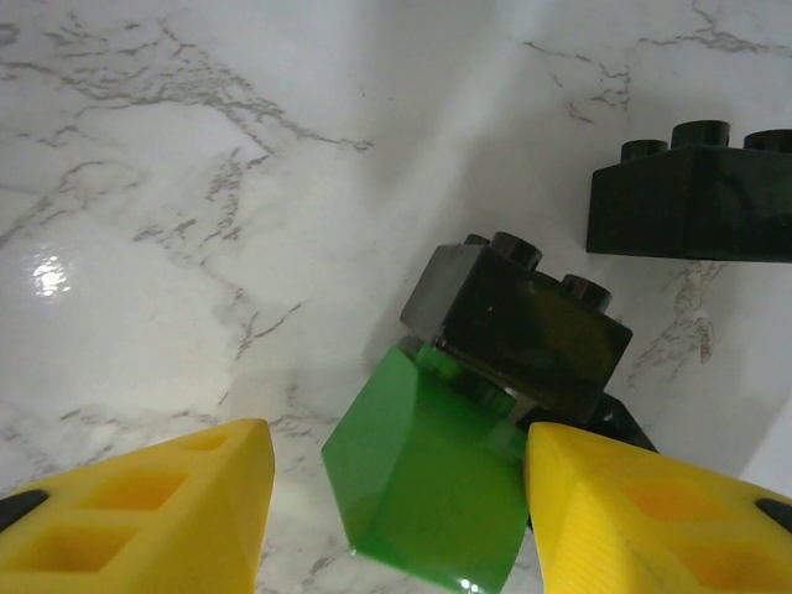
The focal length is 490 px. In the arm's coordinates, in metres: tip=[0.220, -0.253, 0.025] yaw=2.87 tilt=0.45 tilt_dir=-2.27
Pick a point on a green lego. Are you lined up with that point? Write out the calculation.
Green lego: pixel (425, 464)
Going straight down, the gripper lands at: (399, 445)
Gap right in the image ≈ 0.002 m
Gap up in the image ≈ 0.004 m
Image right, in the arm's axes = (cos(yaw), sin(yaw)) = (cos(2.87), sin(2.87)) = (-0.963, 0.268)
Image up, in the arm's axes = (-sin(yaw), cos(yaw)) = (-0.268, -0.963)
Move = gap right * image right + gap up * image up = 0.002 * (-0.963, 0.268) + 0.004 * (-0.268, -0.963) = (-0.003, -0.003) m
New position = tip + move = (0.220, -0.253) + (-0.003, -0.003) = (0.217, -0.256) m
Distance to move = sqrt((-0.003)^2 + (-0.003)^2) = 0.004 m
Lined up (within 0.02 m)? 0.004 < 0.02, so yes
